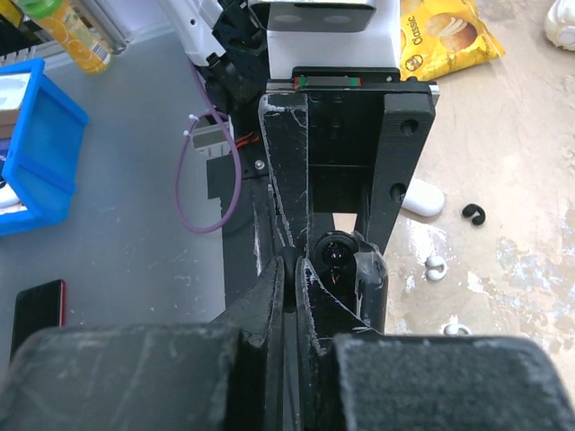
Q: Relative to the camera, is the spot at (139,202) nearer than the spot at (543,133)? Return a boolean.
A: False
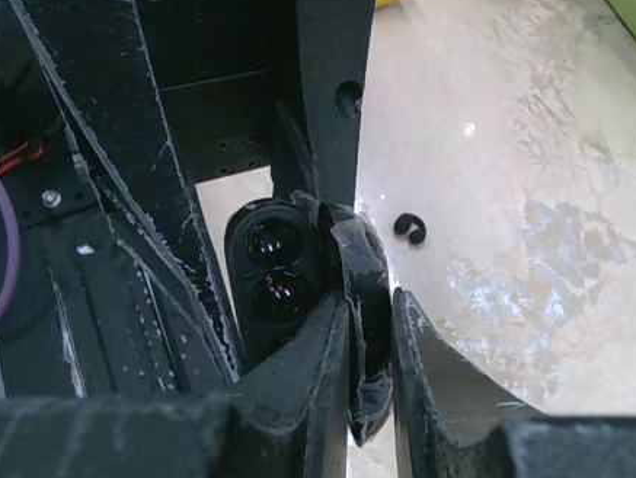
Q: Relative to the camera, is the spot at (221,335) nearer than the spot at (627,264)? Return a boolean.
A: True
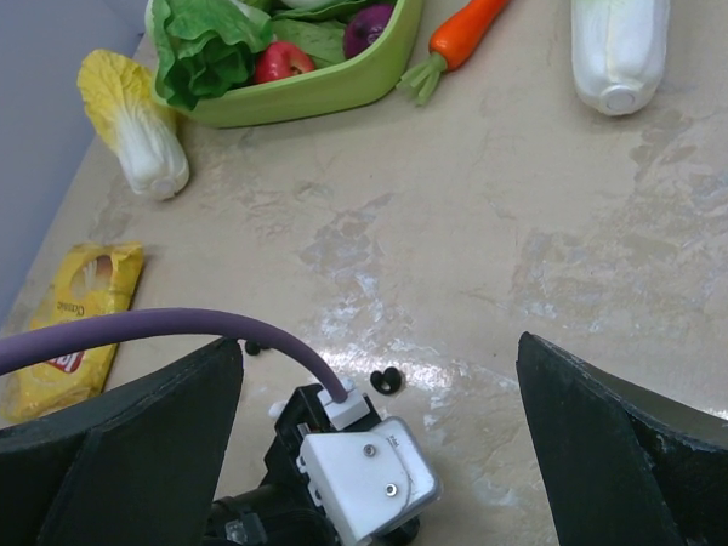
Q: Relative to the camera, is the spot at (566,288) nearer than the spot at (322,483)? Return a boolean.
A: False
